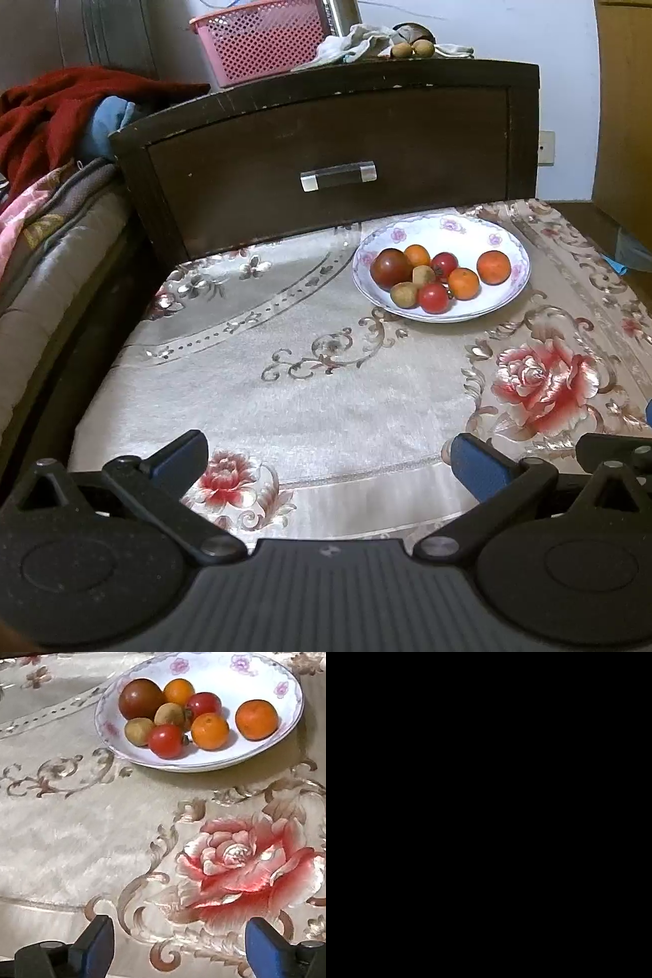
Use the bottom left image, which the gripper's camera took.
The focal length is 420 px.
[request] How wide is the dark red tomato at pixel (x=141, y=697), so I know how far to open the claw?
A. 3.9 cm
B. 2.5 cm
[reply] A.
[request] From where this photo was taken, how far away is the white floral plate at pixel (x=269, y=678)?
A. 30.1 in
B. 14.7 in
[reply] B.
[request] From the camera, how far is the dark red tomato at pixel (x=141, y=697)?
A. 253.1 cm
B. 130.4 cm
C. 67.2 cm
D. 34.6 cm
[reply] D.
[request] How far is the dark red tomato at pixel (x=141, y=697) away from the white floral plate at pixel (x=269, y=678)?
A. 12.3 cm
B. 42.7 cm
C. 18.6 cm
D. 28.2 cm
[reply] A.
